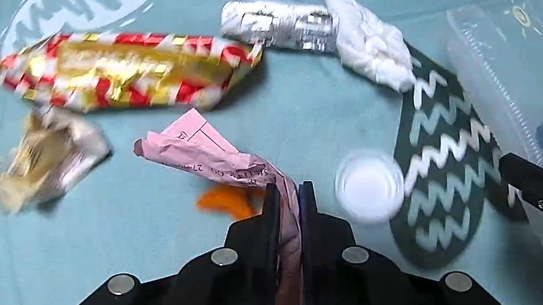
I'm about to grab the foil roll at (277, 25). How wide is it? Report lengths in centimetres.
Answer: 2.9
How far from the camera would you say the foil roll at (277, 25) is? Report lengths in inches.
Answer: 8.0
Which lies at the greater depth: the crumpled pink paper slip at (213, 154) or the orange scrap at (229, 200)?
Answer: orange scrap
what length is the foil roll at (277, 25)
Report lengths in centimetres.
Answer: 7.3
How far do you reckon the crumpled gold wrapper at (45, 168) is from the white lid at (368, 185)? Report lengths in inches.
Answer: 7.6
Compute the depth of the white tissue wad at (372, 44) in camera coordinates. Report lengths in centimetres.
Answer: 19.8
